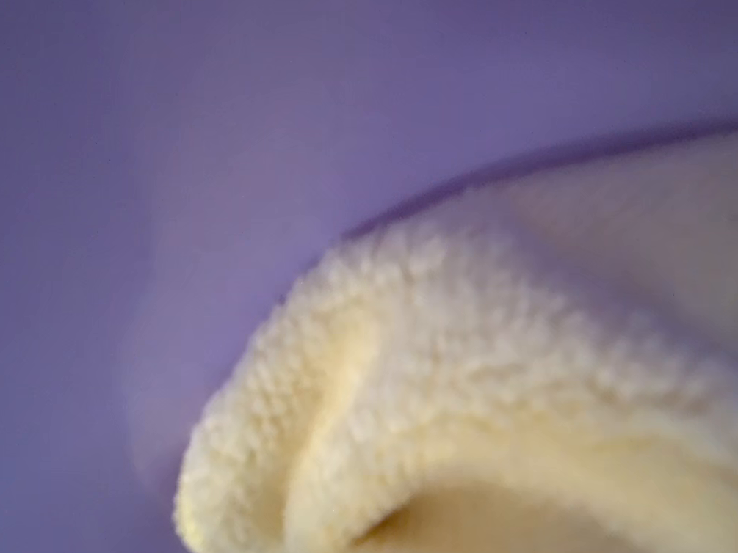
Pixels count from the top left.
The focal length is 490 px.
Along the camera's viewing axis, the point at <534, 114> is 62mm out.
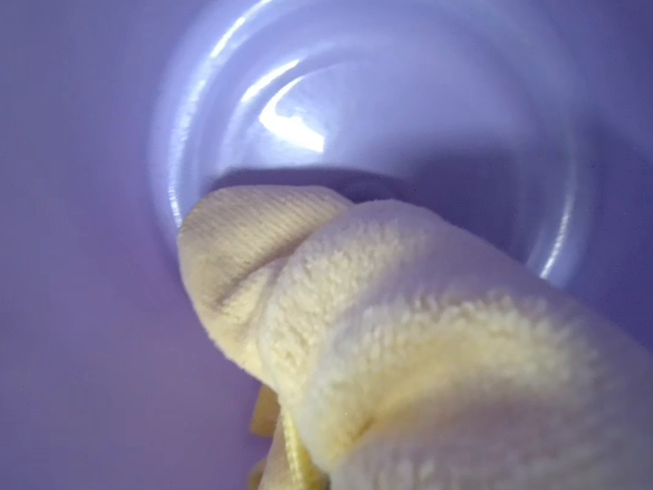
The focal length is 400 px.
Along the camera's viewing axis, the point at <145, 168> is 147mm out.
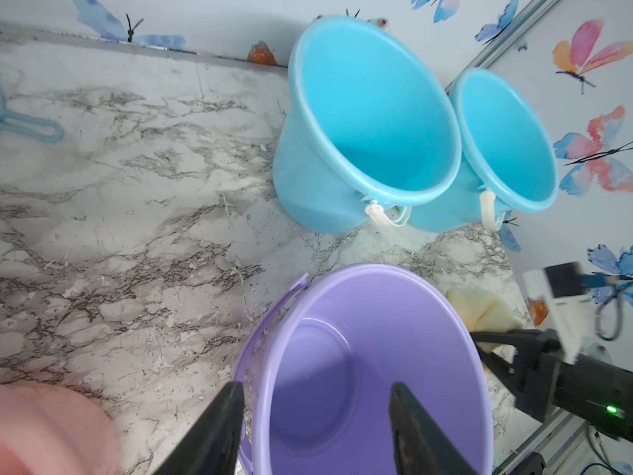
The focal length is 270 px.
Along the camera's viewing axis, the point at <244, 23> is 422mm out.
